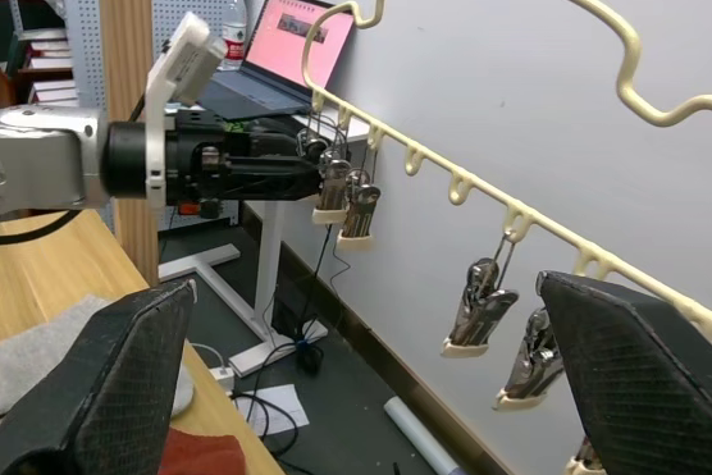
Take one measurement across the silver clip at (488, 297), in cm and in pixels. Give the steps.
Actual size ≈ 2.0 cm
Edge pixels: (464, 290), (511, 305)
Apparent size = √((511 − 464)² + (305 − 290)²) = 49 px
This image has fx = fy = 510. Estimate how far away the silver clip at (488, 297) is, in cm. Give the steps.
Depth = focal length × actual size / apparent size = 510 × 2.0 / 49 = 20.8 cm
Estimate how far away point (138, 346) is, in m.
0.077
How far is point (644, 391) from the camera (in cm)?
7.2
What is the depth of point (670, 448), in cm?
6.7
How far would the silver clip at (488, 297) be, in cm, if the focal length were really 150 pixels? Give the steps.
Depth = focal length × actual size / apparent size = 150 × 2.0 / 49 = 6.1 cm
